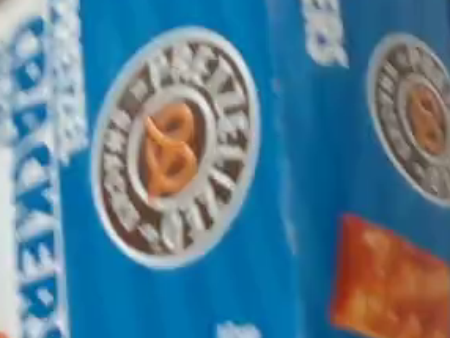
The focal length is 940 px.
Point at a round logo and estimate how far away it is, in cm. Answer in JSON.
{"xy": [177, 134], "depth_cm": 22.2}
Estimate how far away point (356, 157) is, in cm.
20.1
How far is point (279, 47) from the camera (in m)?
0.201
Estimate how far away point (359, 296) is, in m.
0.191
